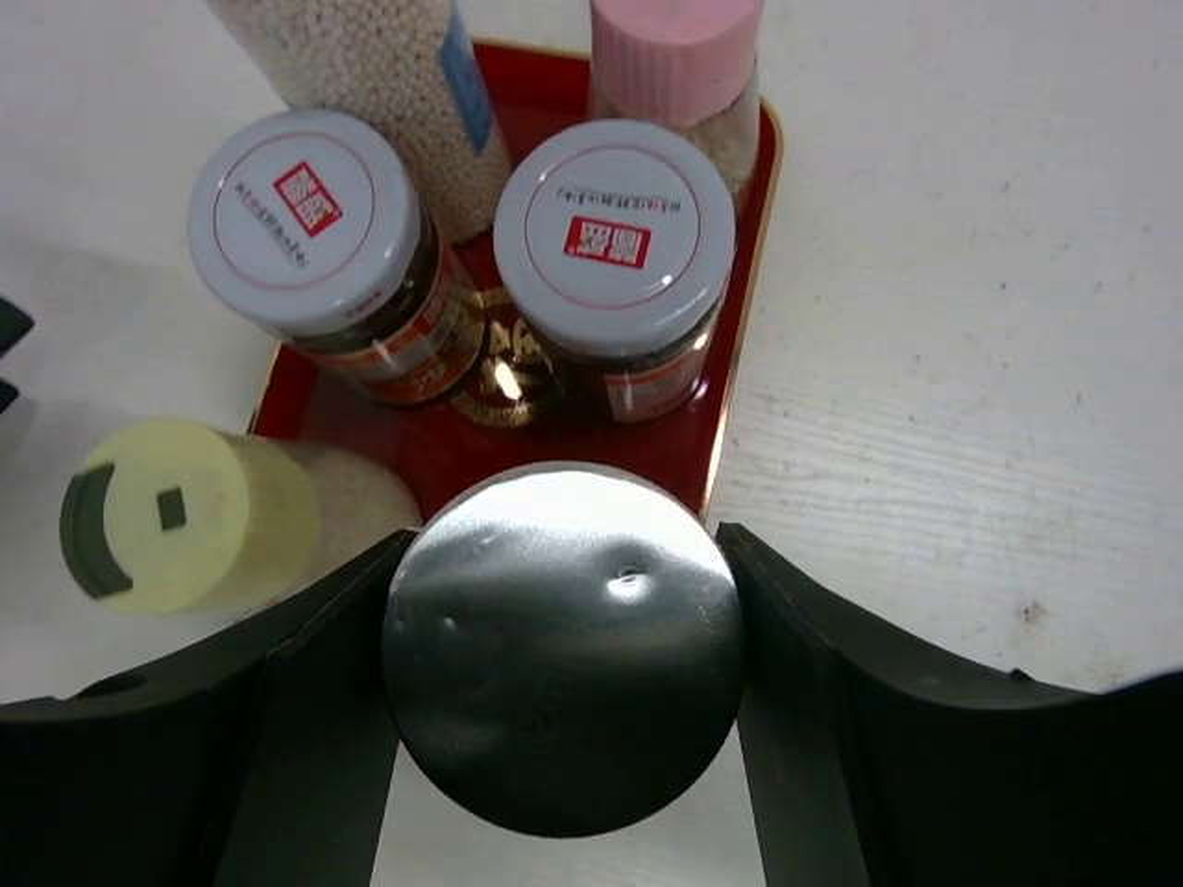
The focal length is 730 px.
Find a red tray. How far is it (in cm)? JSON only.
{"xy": [433, 448], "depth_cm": 27.7}
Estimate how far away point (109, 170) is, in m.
0.311
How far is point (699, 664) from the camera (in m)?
0.105
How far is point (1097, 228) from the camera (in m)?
0.273
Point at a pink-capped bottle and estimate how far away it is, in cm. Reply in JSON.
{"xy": [671, 60], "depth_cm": 18.1}
